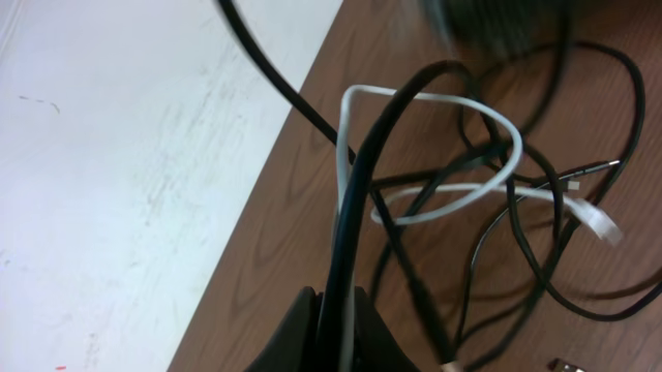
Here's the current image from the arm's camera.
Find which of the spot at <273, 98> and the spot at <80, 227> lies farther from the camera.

the spot at <273, 98>

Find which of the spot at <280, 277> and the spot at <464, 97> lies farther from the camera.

the spot at <280, 277>

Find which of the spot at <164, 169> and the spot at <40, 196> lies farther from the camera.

the spot at <164, 169>

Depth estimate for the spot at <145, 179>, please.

47.8 cm

